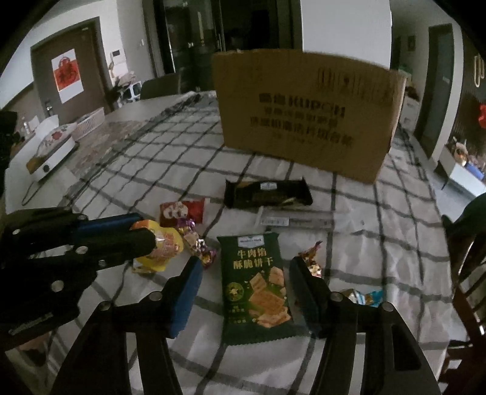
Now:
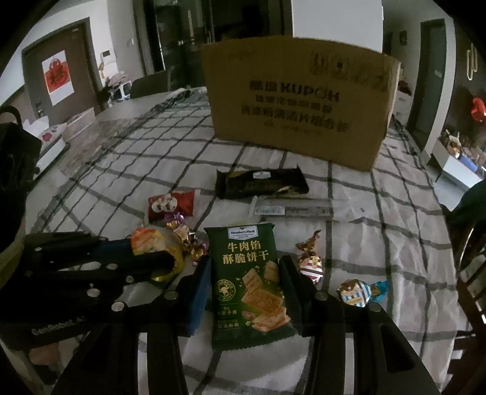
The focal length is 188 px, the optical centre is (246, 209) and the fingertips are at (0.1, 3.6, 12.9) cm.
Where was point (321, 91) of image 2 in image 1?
[327, 106]
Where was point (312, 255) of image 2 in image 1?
[312, 264]
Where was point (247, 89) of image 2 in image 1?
[256, 101]
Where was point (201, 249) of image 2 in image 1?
[208, 255]
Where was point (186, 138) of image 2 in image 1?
[196, 144]
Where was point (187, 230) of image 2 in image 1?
[197, 236]
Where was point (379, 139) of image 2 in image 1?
[383, 153]
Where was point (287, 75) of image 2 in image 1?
[295, 89]
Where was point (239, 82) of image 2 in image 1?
[248, 94]
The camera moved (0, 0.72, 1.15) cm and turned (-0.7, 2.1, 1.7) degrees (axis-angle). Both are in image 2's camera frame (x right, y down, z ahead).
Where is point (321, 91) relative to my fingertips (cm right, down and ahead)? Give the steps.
Same point in image 1: (327, 106)
Lens distortion: too large to triangulate
Estimated depth ≈ 15.6 cm
Right of the camera ≈ 7.8 cm
Down from the camera ≈ -12.2 cm
Offset = (right, down, depth) - fingertips = (7.8, -12.2, 15.6) - (0.1, 3.6, 12.9) = (7.7, -15.8, 2.7) cm
If I closed now, would that point be between the fingertips? no
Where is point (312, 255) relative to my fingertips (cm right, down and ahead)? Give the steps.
Same point in image 1: (312, 264)
Lens distortion: small
Without the rotation = (312, 264) rotated by (0.7, -2.1, -1.7) degrees = (306, 259)
Parallax in x = 306 - 312 = -6 px, too small to triangulate
Estimated depth ≈ 12.7 cm
Right of the camera ≈ 4.8 cm
Down from the camera ≈ 3.3 cm
Offset = (right, down, depth) - fingertips = (4.8, 3.3, 12.7) - (0.1, 3.6, 12.9) = (4.7, -0.3, -0.2) cm
If I closed now, would that point be between the fingertips? maybe
